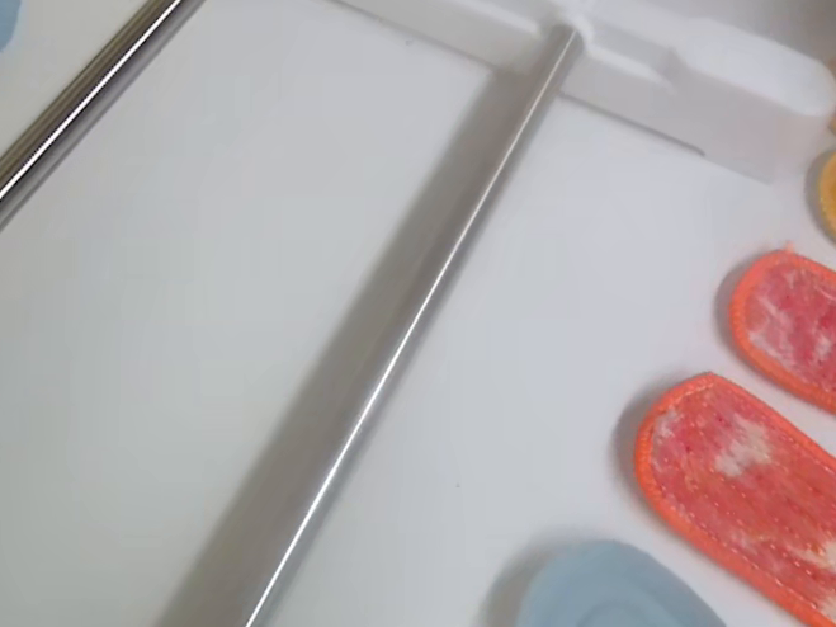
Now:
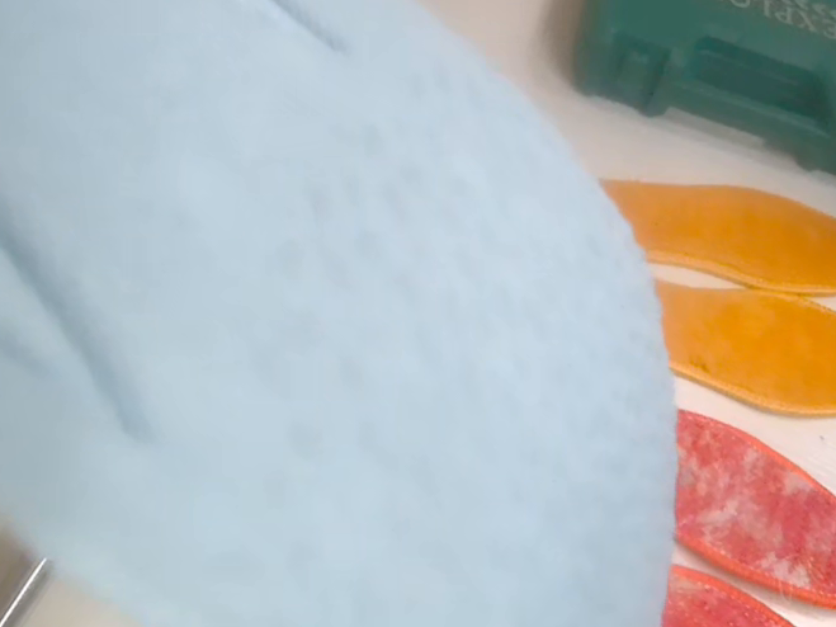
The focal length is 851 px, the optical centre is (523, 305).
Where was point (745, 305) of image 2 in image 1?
out of view
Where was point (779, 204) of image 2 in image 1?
out of view
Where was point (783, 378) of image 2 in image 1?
out of view
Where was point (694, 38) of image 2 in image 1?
out of view
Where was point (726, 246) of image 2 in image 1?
out of view
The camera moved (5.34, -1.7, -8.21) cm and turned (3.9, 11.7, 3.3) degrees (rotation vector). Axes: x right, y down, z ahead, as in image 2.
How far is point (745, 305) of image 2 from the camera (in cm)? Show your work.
Match in image 1: out of view, so can't triangulate
Depth ≈ 50.6 cm
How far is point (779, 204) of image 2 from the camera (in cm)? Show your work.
Match in image 1: out of view, so can't triangulate
Depth ≈ 56.2 cm
